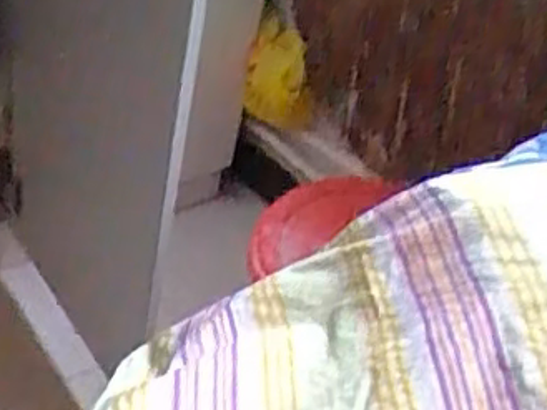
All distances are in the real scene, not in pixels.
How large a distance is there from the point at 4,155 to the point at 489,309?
911 millimetres

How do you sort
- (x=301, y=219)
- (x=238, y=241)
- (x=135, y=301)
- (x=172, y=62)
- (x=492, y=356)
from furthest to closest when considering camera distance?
(x=238, y=241), (x=135, y=301), (x=301, y=219), (x=172, y=62), (x=492, y=356)

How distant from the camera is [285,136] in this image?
5.308ft

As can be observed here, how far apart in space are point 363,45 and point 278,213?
1.153 ft

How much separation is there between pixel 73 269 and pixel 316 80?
1.624ft

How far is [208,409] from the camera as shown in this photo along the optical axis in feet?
2.040

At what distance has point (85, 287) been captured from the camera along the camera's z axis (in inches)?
58.77

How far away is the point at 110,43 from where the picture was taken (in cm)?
111.5

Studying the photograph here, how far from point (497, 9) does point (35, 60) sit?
0.605 m

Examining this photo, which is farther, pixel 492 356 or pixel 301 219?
pixel 301 219

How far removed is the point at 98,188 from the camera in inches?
53.87

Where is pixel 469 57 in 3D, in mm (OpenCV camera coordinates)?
(272, -206, 1336)

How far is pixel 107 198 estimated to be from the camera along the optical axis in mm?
1382

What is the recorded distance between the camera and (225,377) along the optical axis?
0.652 meters

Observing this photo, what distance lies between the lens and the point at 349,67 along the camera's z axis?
149.4cm

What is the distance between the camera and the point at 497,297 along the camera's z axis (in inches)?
24.55

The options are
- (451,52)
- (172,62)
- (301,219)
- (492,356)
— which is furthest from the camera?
(451,52)

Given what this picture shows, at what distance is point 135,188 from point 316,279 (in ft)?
2.277

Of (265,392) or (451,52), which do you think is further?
(451,52)

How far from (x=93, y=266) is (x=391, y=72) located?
54.7cm

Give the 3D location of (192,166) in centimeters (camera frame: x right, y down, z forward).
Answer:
(-14.5, -6.8, 168.1)

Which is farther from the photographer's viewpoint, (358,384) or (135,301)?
(135,301)

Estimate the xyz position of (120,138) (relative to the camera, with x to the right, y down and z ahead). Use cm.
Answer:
(-20.8, -9.1, 128.6)
